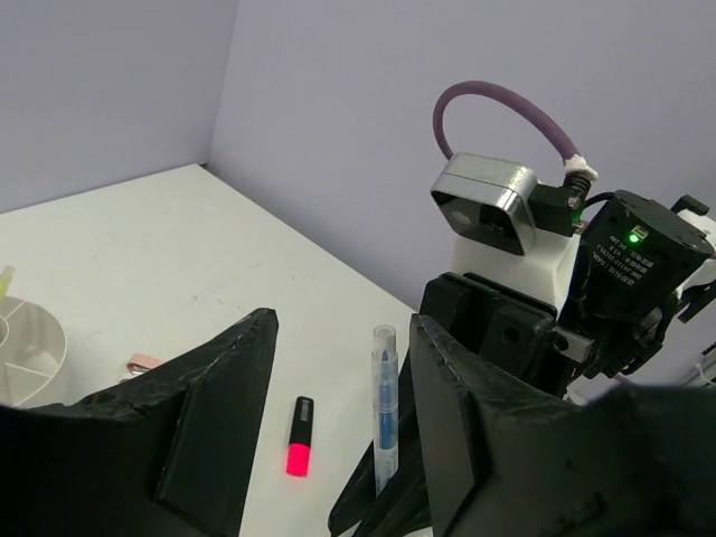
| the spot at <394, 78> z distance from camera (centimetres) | 72.6 |
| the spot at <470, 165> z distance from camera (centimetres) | 19.3 |
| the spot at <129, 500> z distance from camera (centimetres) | 6.2 |
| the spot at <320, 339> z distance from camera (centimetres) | 68.9 |
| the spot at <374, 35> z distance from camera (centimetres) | 71.2 |
